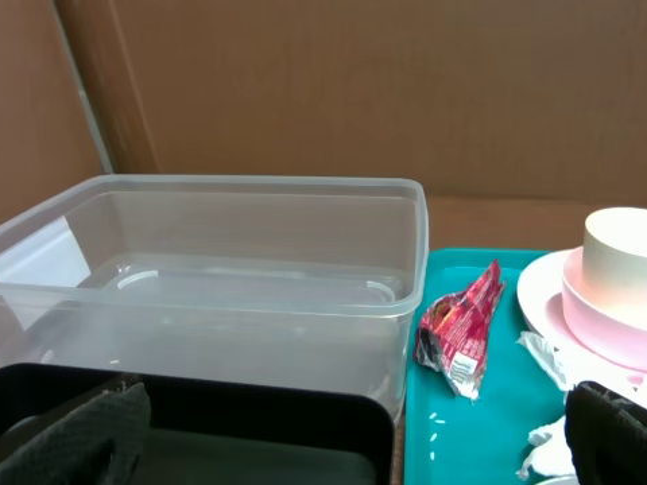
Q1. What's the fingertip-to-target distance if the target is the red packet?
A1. Around 9.4 inches.

